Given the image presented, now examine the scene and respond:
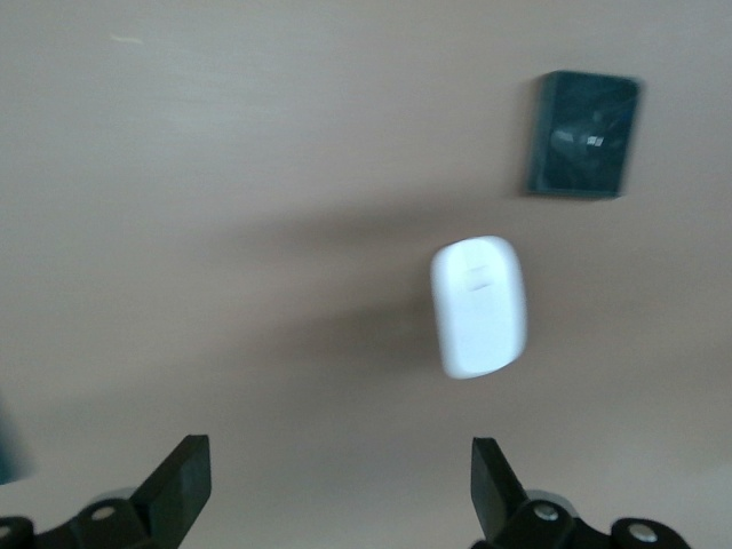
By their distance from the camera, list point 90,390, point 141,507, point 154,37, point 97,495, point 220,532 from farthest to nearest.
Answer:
point 220,532
point 97,495
point 90,390
point 154,37
point 141,507

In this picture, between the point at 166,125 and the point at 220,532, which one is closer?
the point at 166,125

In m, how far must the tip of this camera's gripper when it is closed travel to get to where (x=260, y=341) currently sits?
0.192

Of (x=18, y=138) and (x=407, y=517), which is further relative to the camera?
(x=407, y=517)

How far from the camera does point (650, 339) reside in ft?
1.258

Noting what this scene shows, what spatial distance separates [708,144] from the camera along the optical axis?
0.339 metres

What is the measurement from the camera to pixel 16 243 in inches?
11.70

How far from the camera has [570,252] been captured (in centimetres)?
35.0

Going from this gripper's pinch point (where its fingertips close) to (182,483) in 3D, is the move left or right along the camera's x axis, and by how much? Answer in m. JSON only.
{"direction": "left", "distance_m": 0.045}

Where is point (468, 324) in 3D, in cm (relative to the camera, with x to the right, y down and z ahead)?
(7.3, 3.3, 33.0)

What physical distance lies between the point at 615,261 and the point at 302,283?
9.90 inches

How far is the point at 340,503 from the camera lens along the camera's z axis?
39.5cm

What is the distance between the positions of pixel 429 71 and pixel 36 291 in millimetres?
313

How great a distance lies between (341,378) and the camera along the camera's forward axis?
0.359 metres

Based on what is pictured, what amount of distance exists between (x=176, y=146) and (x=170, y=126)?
13 millimetres

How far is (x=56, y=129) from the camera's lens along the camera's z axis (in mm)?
281

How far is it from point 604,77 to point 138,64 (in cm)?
30.8

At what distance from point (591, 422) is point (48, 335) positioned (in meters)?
0.453

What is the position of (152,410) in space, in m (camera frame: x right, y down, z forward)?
(-0.170, 0.102, 0.345)

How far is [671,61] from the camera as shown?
31.7 cm

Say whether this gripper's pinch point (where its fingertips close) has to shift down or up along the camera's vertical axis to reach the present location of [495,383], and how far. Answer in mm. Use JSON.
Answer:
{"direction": "down", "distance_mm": 27}

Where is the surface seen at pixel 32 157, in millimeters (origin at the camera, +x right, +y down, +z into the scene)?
(-218, -79, 284)

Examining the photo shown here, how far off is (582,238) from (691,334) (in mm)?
147

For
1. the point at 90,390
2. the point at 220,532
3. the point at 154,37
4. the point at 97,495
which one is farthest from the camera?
the point at 220,532

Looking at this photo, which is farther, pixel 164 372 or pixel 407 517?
pixel 407 517

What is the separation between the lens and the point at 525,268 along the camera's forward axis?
0.349 metres

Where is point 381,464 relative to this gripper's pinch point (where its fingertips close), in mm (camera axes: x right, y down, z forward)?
(21, 101, 224)
